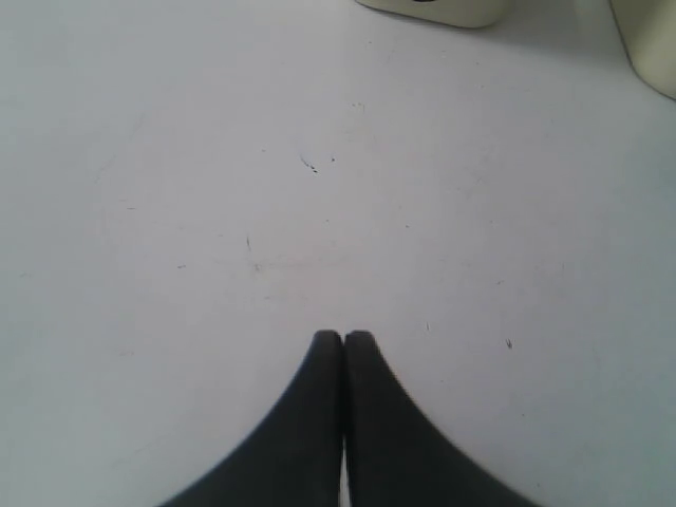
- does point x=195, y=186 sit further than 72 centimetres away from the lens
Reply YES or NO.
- NO
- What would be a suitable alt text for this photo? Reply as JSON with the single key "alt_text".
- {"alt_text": "A dark gripper above a pale, scuffed surface, with cream-coloured objects partly visible at the top edge"}
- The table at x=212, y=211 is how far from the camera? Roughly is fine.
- 28 centimetres
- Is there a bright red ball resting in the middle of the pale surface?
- No, there isn't
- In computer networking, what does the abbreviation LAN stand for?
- Local area network
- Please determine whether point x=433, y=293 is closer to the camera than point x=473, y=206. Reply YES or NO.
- YES
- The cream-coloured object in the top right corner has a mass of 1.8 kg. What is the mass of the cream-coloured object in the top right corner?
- 1.8 kg
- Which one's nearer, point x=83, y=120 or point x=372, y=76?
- point x=83, y=120
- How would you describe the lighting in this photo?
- The lighting is soft and diffuse, without harsh shadows.
